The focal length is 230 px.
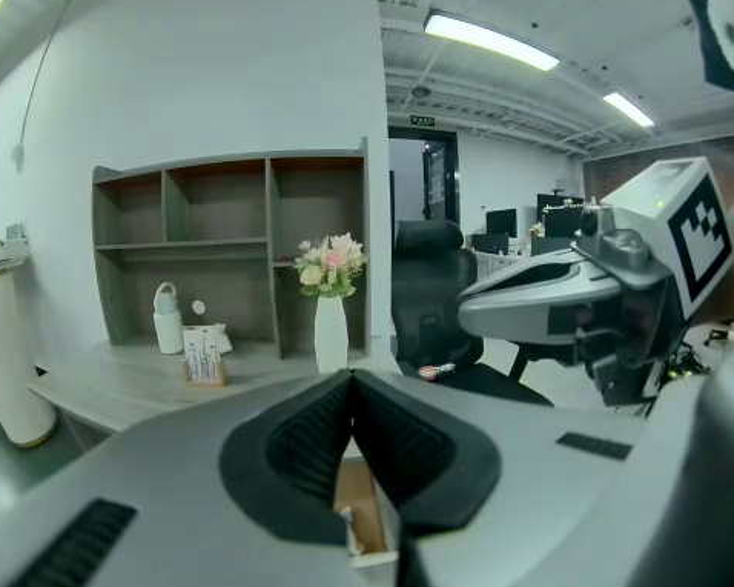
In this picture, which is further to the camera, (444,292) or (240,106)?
(444,292)

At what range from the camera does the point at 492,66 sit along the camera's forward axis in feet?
5.208

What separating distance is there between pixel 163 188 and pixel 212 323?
45.6 centimetres

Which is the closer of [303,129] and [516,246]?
[303,129]

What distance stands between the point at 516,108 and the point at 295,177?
3370 millimetres

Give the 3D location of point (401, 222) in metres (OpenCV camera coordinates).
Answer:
(0.164, -0.327, 1.030)

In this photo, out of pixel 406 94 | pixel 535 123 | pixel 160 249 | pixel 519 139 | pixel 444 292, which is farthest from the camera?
pixel 519 139

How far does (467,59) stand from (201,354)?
9.977 ft

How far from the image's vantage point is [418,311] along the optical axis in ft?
3.377

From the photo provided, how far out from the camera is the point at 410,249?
3.367 ft

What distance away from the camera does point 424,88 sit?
174.8 centimetres

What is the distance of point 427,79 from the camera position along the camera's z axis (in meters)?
1.831

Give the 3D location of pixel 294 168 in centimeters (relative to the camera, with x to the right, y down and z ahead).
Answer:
(-20.3, -34.9, 56.6)

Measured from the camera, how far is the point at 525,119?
101.67 inches

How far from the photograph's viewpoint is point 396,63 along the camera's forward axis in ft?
5.376

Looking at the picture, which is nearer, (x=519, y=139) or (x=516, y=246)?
(x=516, y=246)

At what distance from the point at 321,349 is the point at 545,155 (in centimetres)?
508.2

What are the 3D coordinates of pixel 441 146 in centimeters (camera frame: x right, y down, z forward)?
(124.6, -230.3, 317.6)

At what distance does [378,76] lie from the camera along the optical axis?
1.819 ft

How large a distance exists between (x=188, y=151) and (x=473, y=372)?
142.4 cm

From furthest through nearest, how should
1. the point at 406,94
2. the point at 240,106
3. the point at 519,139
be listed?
1. the point at 519,139
2. the point at 406,94
3. the point at 240,106

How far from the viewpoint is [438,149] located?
323.1cm

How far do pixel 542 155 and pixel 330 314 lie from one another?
16.293ft
